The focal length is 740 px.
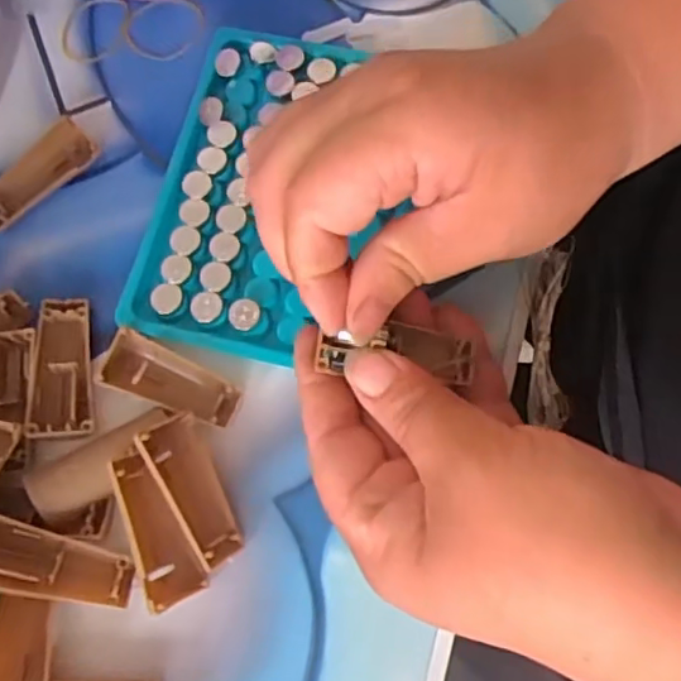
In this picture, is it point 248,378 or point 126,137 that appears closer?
point 248,378

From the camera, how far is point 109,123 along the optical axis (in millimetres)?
297

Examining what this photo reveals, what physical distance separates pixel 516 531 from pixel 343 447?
0.06 m

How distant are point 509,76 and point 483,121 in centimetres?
2.1

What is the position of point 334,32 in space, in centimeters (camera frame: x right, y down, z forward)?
(-0.3, -12.8, 30.6)

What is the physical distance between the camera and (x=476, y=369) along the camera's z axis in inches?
9.47

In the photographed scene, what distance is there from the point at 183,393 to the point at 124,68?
0.14 meters

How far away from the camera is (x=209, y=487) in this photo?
25.1 centimetres

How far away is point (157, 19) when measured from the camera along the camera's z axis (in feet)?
1.01

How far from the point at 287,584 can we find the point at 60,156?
183mm

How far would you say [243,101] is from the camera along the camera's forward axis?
297 millimetres

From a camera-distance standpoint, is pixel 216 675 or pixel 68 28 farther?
pixel 68 28

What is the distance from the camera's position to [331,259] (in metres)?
0.21

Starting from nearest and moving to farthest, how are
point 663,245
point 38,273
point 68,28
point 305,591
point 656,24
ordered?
point 656,24, point 305,591, point 38,273, point 68,28, point 663,245

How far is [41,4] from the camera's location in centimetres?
31.5

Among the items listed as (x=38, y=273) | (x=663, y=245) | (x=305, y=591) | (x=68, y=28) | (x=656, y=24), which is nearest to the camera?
(x=656, y=24)

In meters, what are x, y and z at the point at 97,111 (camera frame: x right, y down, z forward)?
(-0.098, -0.092, 0.299)

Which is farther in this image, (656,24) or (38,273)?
(38,273)

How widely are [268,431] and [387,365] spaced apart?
58 millimetres

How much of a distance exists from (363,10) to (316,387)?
17.2 cm

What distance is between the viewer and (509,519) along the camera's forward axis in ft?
0.59

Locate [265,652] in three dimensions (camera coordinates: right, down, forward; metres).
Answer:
(-0.024, 0.100, 0.240)

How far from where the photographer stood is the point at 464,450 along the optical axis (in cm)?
19.1
